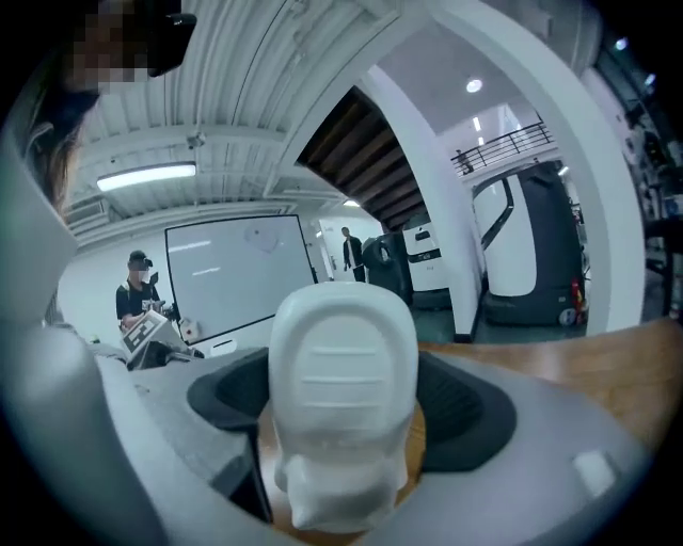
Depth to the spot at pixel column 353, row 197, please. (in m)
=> ~2.584 m
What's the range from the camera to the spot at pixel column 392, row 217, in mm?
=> ~2827 mm
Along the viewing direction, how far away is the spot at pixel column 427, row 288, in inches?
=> ~65.5 in
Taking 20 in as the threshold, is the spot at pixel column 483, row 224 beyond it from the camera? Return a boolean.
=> true
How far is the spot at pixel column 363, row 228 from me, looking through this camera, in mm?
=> ~4395 mm
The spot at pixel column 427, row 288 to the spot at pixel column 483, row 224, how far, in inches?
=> ~36.5 in
